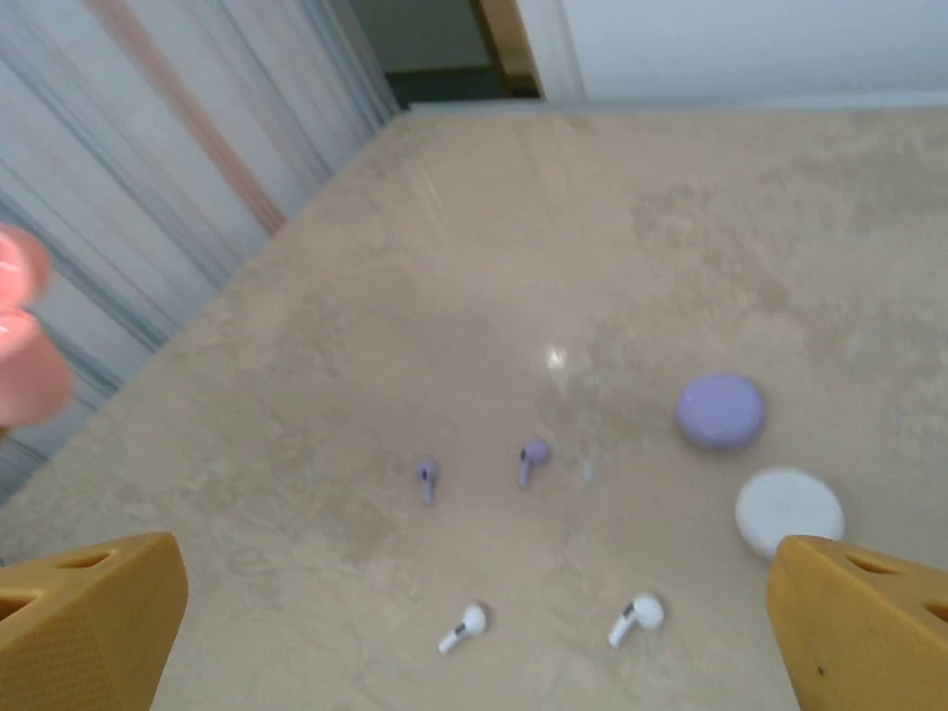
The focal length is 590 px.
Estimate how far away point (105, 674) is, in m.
0.077
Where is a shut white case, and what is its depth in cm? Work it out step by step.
Position in the image: (788, 511)
Opposite edges: (737, 523), (834, 494)
Size in pixels = sqrt((834 - 737)**2 + (523 - 494)**2) = 101 px
True size ~ 4.9 cm
Distance from the camera = focal length * true size / size in pixels = 590 * 4.9 / 101 = 28.6 cm
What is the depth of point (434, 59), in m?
3.000
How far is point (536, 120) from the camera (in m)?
0.692
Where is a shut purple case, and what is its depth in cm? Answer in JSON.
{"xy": [722, 411], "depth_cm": 34.3}
